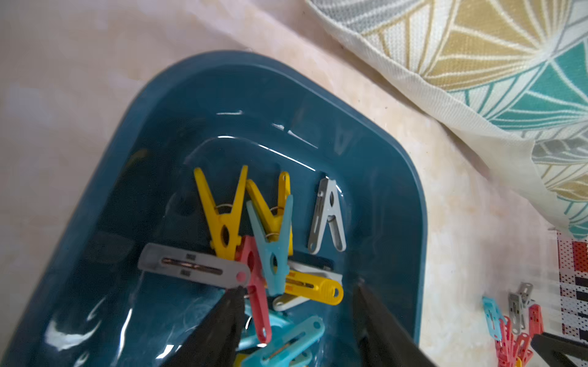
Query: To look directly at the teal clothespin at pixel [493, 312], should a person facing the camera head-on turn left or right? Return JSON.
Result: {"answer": "left"}
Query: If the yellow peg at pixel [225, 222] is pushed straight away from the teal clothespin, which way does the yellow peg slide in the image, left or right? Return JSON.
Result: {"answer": "left"}
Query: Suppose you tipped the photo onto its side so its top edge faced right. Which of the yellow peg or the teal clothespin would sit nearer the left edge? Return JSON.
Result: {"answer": "the teal clothespin"}
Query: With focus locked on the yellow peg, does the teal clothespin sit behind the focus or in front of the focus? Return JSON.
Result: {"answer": "behind the focus"}
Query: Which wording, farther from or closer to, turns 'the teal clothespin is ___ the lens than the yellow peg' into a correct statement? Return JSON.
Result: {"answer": "farther from"}
